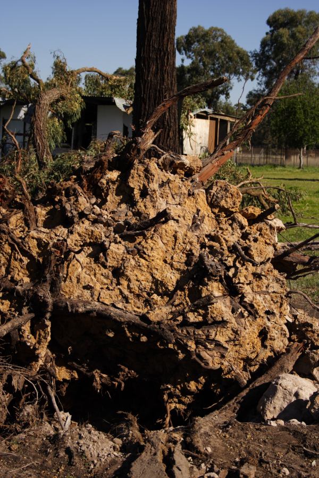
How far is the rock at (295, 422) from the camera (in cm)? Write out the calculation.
Edge pixels: (287, 422), (302, 424)
Real span ≈ 11.1 cm
Span in pixels = √((302 − 287)² + (424 − 422)²) = 15 px
Focal length ≈ 530 px
Distance = focal length × real span ÷ span in pixels = 530 × 11.1 ÷ 15 = 392.2 cm
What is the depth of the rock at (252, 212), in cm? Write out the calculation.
Edge pixels: (240, 211), (261, 211)
Real span ≈ 20.9 cm
Span in pixels = 261 − 240 = 21 px
Distance = focal length × real span ÷ span in pixels = 530 × 20.9 ÷ 21 = 527.5 cm
